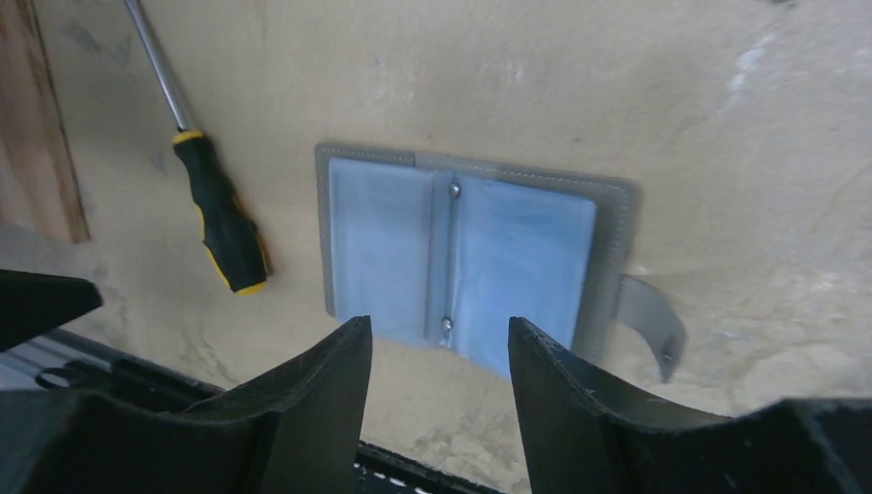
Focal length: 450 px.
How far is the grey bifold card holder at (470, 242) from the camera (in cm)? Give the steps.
Actual size ≈ 10.0 cm
Edges: (483, 365), (511, 164)
Size in the image = √((511 - 483)² + (365 - 164)²) = 203 px
Distance from the camera = focal length × actual size / size in the image = 450 × 10.0 / 203 = 22.2 cm
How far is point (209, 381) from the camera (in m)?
0.364
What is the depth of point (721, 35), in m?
0.155
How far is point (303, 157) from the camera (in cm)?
24.8
